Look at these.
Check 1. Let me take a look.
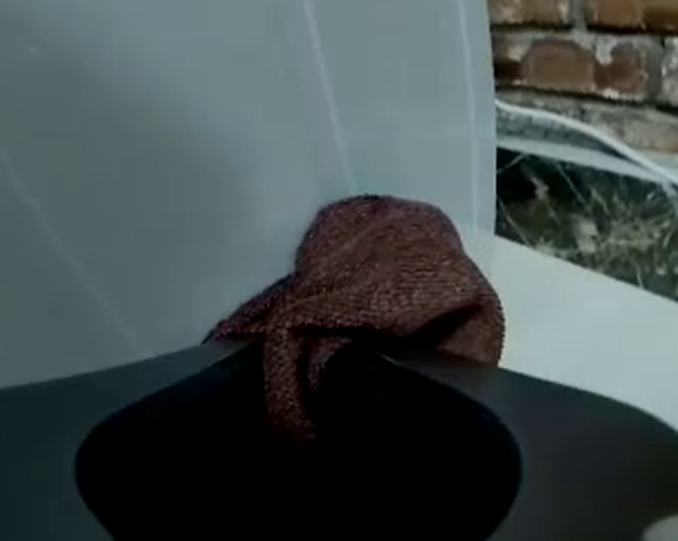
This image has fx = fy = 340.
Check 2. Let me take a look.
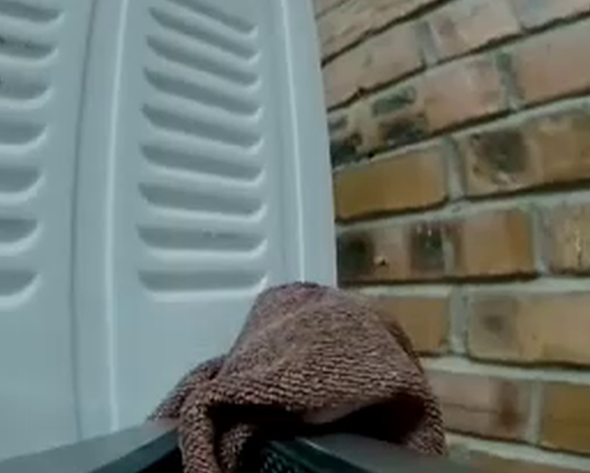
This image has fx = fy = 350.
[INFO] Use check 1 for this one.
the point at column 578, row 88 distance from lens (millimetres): 230
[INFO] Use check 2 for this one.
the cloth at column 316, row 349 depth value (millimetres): 95
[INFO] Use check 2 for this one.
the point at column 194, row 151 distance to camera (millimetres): 114
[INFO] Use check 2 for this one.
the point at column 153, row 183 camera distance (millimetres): 102
